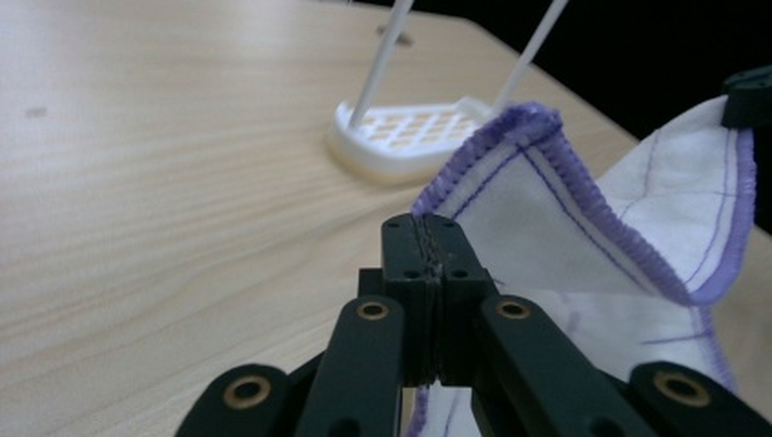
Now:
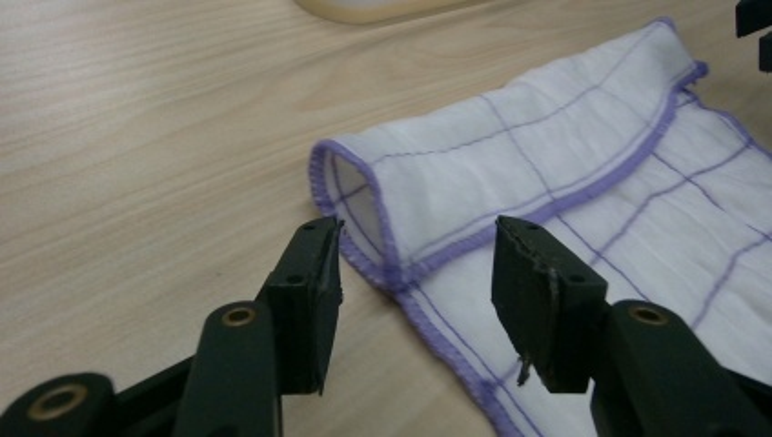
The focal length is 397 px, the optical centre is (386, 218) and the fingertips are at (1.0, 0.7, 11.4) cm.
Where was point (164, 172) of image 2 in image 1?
[220, 343]
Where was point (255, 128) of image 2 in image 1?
[302, 295]
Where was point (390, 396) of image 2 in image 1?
out of view
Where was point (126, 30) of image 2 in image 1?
[165, 185]
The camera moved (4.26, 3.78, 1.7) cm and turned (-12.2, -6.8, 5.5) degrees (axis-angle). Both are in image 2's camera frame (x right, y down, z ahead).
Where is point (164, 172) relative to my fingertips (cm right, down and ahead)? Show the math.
In image 1: (220, 343)
Lens distortion: small
Corrected for the turn = (220, 343) rotated by (12.2, 6.8, -5.5) degrees = (287, 263)
Disparity in x = 287 - 164 = 123 px
Pixels from centre = 287 - 386 = -99 px
Depth = (focal length * move right - pixels from centre * move ahead) / disparity = (397 * 4.26 - (-99) * 1.7) / 123 = (1691.22 - (-168.3)) / 123 = 1859.52 / 123 = 15.1 cm
Right of the camera = (x - centre x) * depth / focal length = (164 - 386) * 15.1 / 397 = -8.4 cm
Down from the camera = (y - centre y) * depth / focal length = (172 - 218) * 15.1 / 397 = -1.7 cm
Offset = (right, down, depth) - fingertips = (-8.4, -1.7, 15.1) - (1.0, 0.7, 11.4) = (-9.4, -2.4, 3.7) cm
Would the fingertips close on that exact spot? no
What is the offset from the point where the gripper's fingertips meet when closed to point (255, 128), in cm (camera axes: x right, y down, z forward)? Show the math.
In image 1: (302, 295)
Lens distortion: small
Corrected for the turn = (302, 295) rotated by (12.2, 6.8, -5.5) degrees = (355, 214)
Disparity in x = 355 - 255 = 100 px
Pixels from centre = 355 - 386 = -31 px
Depth = (focal length * move right - pixels from centre * move ahead) / disparity = (397 * 4.26 - (-31) * 1.7) / 100 = (1691.22 - (-52.7)) / 100 = 1743.92 / 100 = 17.4 cm
Right of the camera = (x - centre x) * depth / focal length = (255 - 386) * 17.4 / 397 = -5.7 cm
Down from the camera = (y - centre y) * depth / focal length = (128 - 218) * 17.4 / 397 = -3.9 cm
Offset = (right, down, depth) - fingertips = (-5.7, -3.9, 17.4) - (1.0, 0.7, 11.4) = (-6.7, -4.6, 6.0) cm
Would the fingertips close on that exact spot? no
